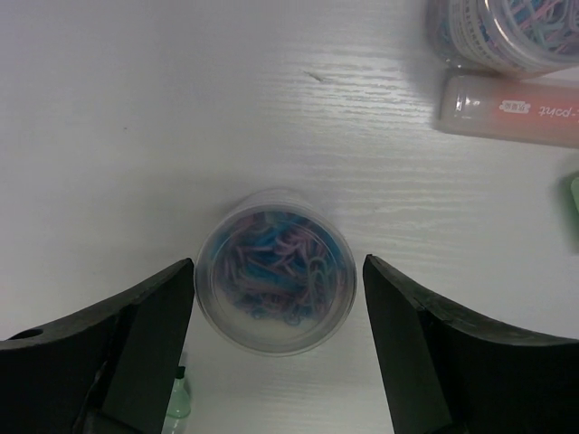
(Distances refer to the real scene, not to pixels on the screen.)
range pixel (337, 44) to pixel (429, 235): 4 inches
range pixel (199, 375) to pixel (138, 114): 6 inches
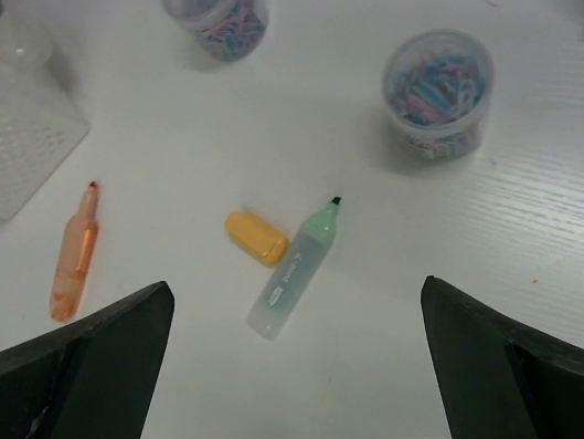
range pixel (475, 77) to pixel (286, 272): 6 inches
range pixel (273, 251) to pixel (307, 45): 6 inches
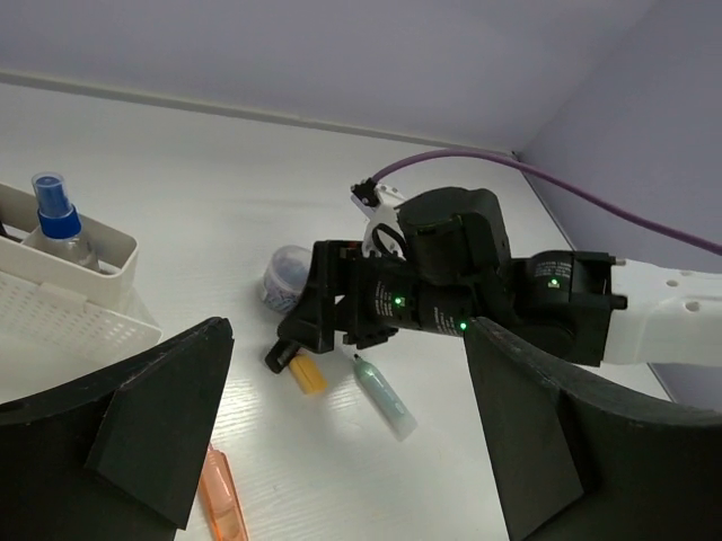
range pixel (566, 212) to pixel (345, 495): 30 inches
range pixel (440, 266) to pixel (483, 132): 28 inches
